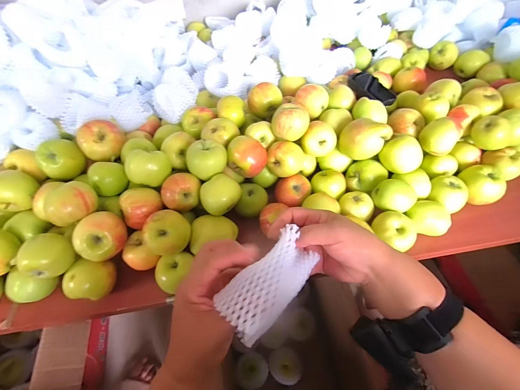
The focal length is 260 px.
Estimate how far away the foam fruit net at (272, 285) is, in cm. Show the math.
Endpoints: (236, 333), (317, 253)
Real size ≈ 11.2 cm
Size in pixels = √((317 − 236)² + (333 − 253)²) = 114 px
Depth = focal length × real size / size in pixels = 260 × 11.2 / 114 = 25.5 cm
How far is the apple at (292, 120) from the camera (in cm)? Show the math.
Endpoints: (271, 122), (310, 121)
Real size ≈ 6.5 cm
Size in pixels = √((310 − 271)² + (122 − 121)²) = 39 px
Depth = focal length × real size / size in pixels = 260 × 6.5 / 39 = 43.3 cm
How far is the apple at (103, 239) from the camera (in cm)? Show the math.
Endpoints: (71, 236), (127, 236)
Real size ≈ 8.0 cm
Size in pixels = 127 − 71 = 56 px
Depth = focal length × real size / size in pixels = 260 × 8.0 / 56 = 37.1 cm
